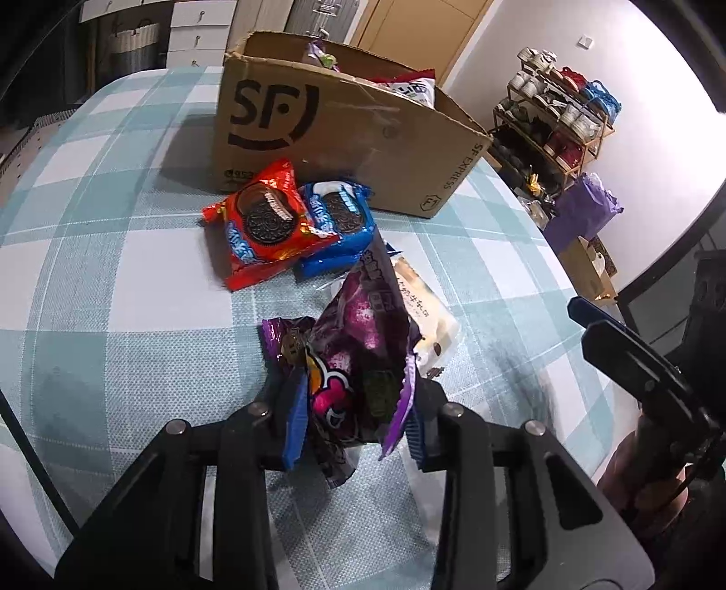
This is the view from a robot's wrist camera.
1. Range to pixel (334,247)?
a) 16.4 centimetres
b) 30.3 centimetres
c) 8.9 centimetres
a)
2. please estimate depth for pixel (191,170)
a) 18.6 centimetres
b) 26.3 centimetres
a)
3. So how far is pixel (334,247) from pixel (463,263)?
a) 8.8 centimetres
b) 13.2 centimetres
b)
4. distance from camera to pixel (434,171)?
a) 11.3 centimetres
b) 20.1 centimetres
b)
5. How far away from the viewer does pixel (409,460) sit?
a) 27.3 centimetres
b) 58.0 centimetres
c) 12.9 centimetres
c)
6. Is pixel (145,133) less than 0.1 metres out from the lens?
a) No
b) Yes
a)
